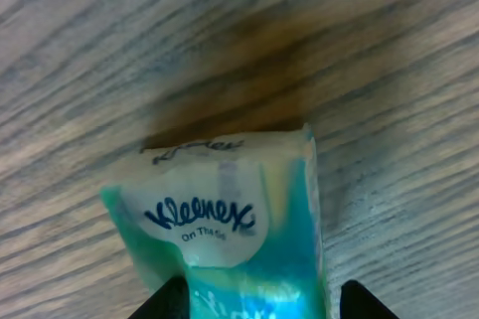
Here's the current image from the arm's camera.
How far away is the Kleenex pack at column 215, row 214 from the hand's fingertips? Approximately 35 mm.
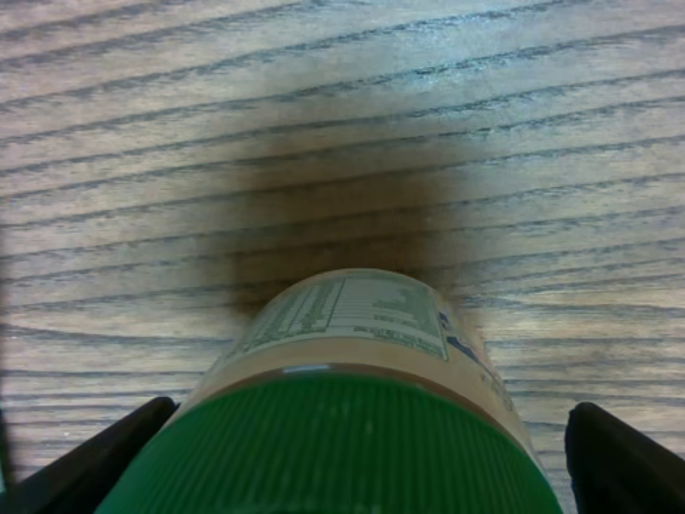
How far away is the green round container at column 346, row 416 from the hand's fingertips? Approximately 40 mm.
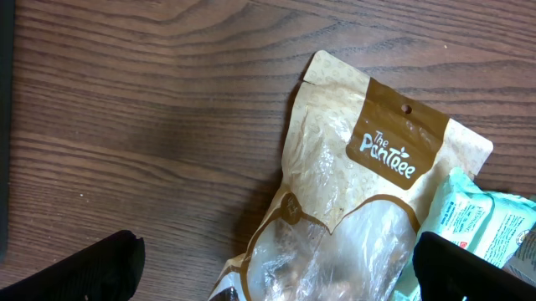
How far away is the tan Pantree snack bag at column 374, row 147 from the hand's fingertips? Approximately 119 mm.
